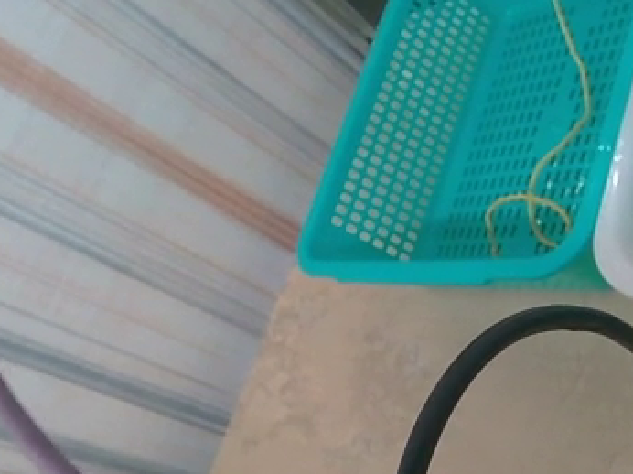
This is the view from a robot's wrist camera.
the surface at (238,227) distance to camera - 32in.
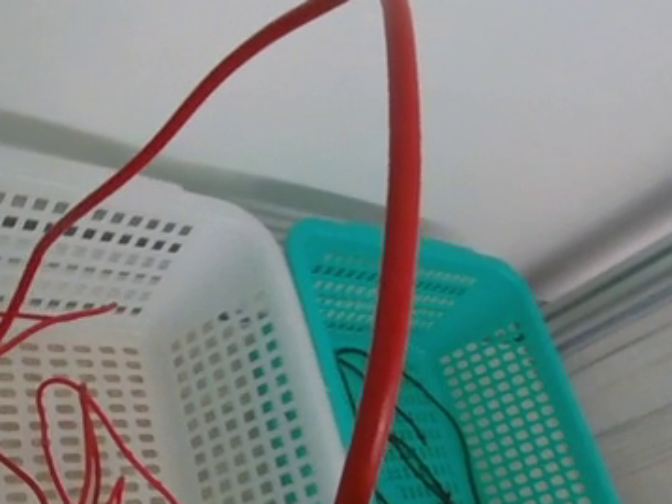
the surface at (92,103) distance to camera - 17in.
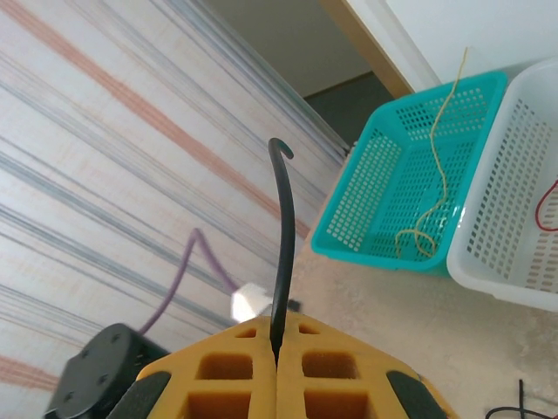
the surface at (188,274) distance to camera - 30in.
